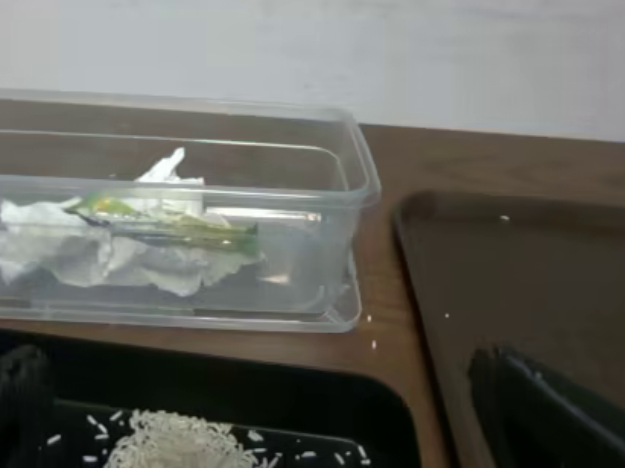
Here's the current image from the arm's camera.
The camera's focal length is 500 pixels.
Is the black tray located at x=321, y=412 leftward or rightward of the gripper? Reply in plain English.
The black tray located at x=321, y=412 is positioned to the gripper's right.
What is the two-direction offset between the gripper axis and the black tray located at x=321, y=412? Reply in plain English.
The sideways and vertical offset from the gripper's axis to the black tray located at x=321, y=412 is 3.2 cm right and 13.7 cm down.
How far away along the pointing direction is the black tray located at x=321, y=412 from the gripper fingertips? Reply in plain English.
The gripper's remaining advance to be level with the black tray located at x=321, y=412 is 10.5 cm.
